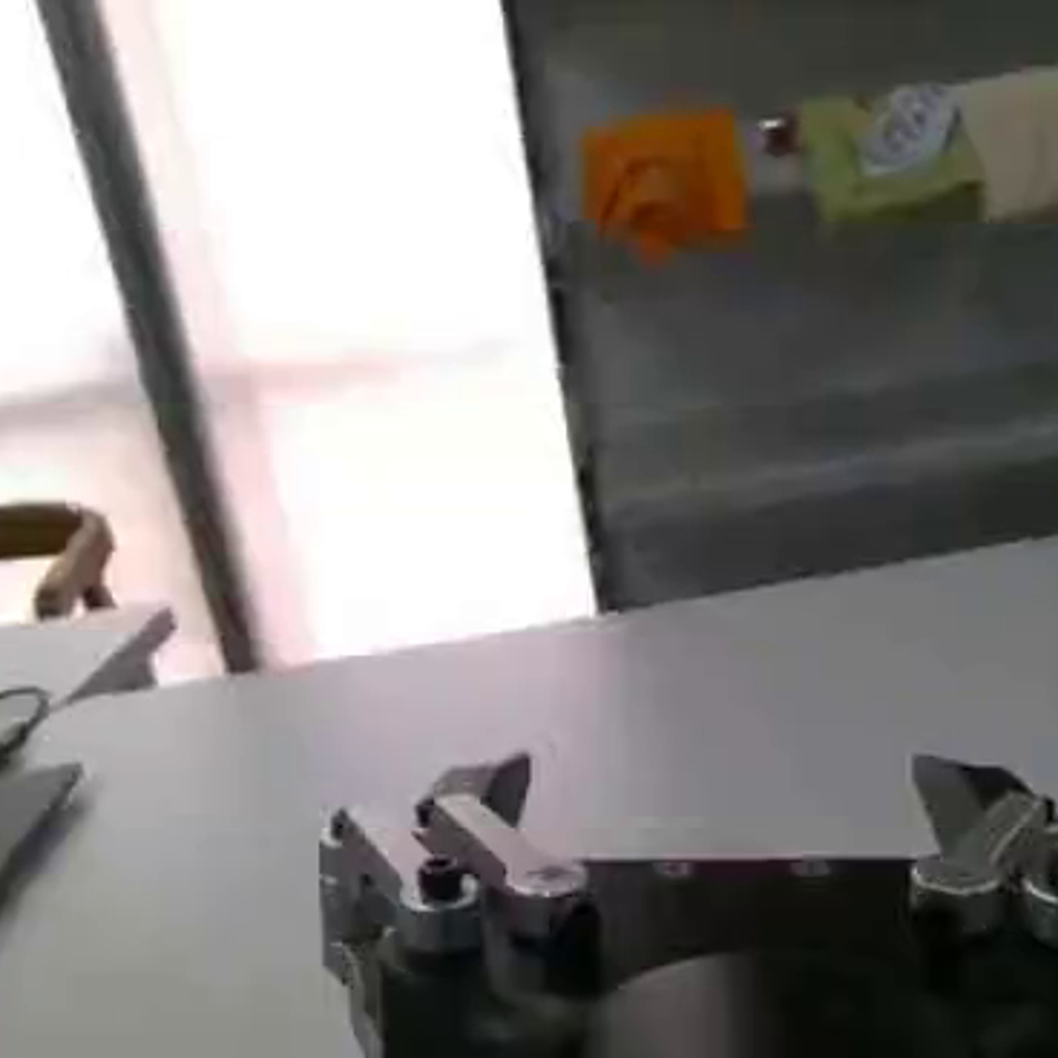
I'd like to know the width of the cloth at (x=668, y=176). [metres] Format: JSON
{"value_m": 0.177}
